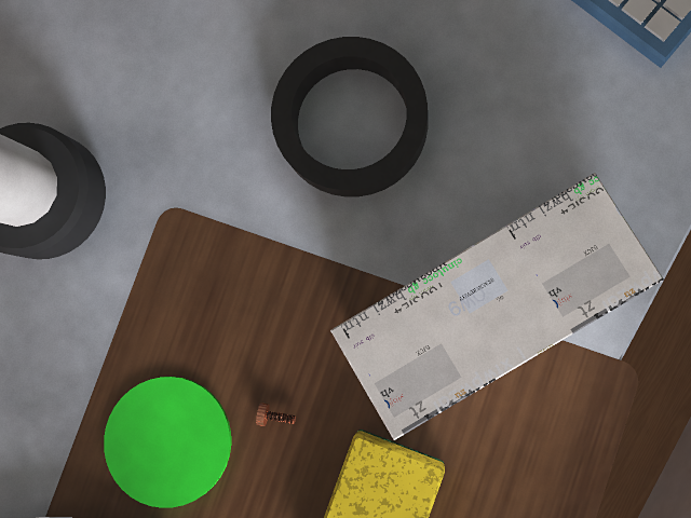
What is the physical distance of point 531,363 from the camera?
1.596 feet

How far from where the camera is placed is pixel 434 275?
1.332ft

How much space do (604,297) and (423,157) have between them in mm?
168

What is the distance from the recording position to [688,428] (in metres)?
1.260

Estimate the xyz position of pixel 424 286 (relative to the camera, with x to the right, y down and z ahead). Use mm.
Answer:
(43, 15, 406)

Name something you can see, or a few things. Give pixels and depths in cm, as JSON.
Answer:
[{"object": "box", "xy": [496, 305], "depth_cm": 40.1}, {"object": "bolt", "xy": [268, 414], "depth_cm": 49.4}, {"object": "coaster", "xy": [167, 441], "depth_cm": 50.5}]

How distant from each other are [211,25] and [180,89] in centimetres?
5.0

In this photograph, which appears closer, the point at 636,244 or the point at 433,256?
the point at 636,244

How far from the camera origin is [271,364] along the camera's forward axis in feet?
1.661

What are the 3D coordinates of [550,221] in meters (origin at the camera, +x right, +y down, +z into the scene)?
(0.110, -0.020, 0.402)

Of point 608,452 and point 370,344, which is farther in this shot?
point 608,452

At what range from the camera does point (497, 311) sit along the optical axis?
40.0 cm

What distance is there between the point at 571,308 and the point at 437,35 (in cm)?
22.5

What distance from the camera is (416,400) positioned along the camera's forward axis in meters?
0.400

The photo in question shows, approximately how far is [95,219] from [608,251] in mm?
334

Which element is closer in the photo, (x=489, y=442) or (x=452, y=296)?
(x=452, y=296)

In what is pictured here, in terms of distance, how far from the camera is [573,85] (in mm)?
502

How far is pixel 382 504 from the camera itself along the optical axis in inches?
18.24
